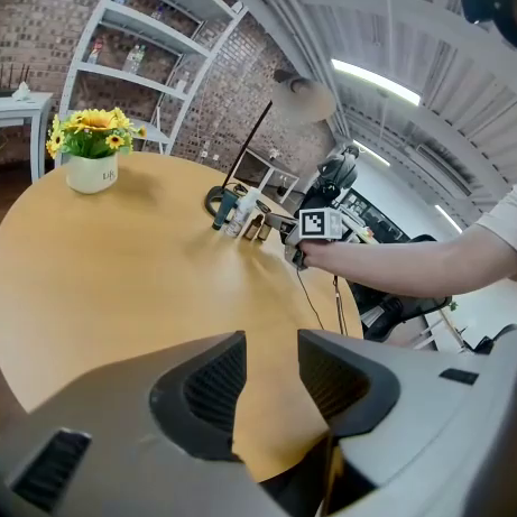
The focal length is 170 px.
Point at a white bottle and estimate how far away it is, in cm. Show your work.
Location: (247, 202)
Edges: (230, 236), (254, 187)
Size in pixels = √((254 − 230)² + (236 − 187)²) = 55 px
Physical size ≈ 13.9 cm
Distance from the camera = focal length × physical size ÷ size in pixels = 170 × 13.9 ÷ 55 = 43.0 cm
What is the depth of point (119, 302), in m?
0.18
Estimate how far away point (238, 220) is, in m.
0.42
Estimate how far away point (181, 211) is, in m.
0.41
